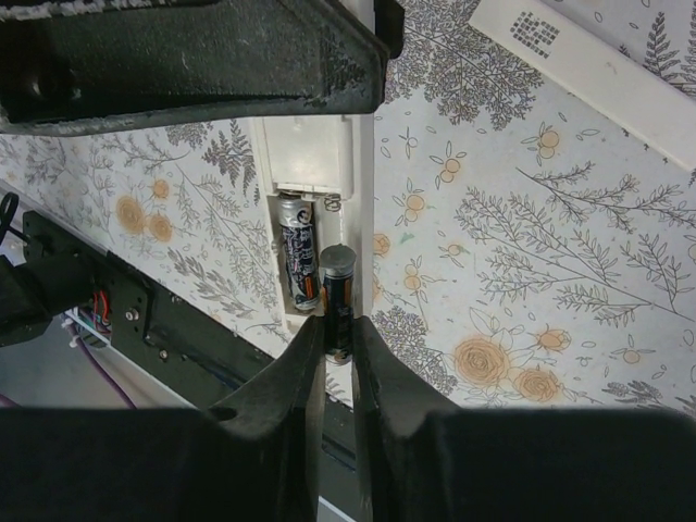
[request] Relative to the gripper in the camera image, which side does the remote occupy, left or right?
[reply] Right.
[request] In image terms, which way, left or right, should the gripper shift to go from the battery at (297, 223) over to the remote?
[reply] Right.
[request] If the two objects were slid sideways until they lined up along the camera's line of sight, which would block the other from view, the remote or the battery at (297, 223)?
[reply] The battery.
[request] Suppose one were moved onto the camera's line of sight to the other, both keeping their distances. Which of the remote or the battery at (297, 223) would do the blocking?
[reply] The battery.
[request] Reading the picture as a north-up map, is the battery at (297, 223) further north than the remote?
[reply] No.
